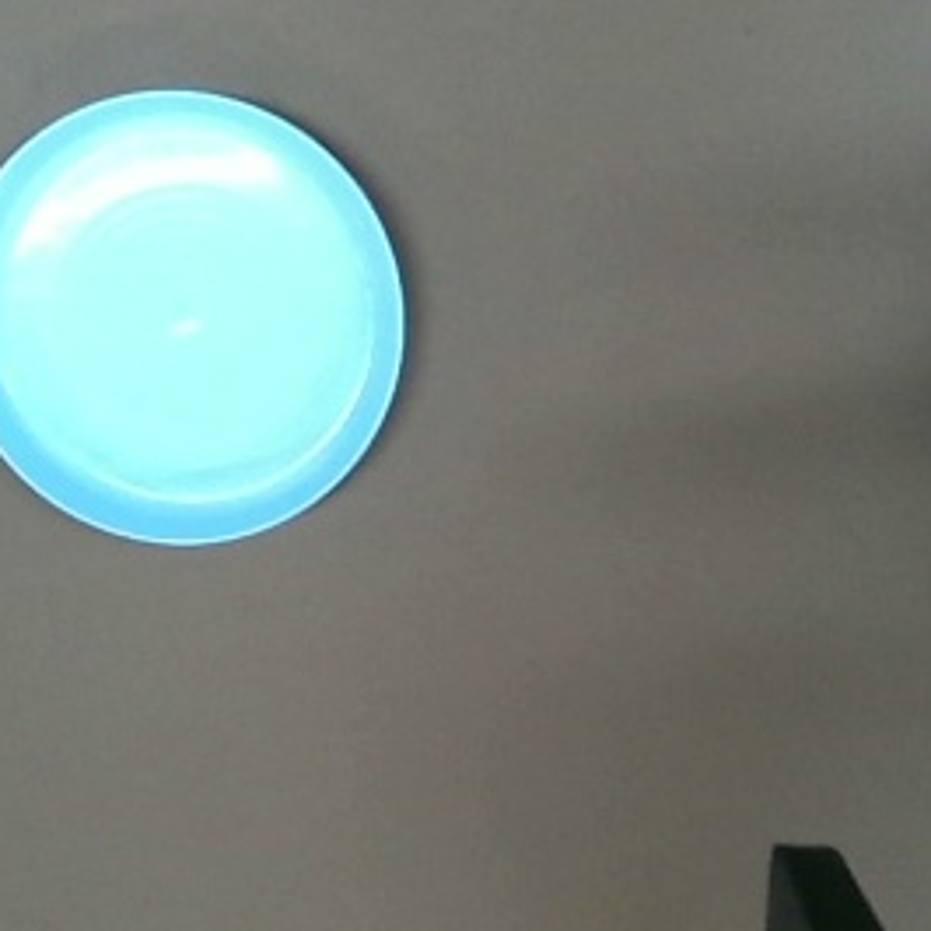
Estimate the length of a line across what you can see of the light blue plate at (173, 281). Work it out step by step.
Actual size ≈ 18.7 cm
Opposite edges: (178, 92), (178, 544)
Apparent size = 544 − 92 = 452 px
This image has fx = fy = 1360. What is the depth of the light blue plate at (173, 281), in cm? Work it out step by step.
Distance = focal length × actual size / apparent size = 1360 × 18.7 / 452 = 56.3 cm
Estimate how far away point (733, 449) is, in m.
0.578
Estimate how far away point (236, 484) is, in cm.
57.8
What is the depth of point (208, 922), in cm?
62.0
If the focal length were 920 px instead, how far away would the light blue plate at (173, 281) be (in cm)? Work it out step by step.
Distance = focal length × actual size / apparent size = 920 × 18.7 / 452 = 38.1 cm
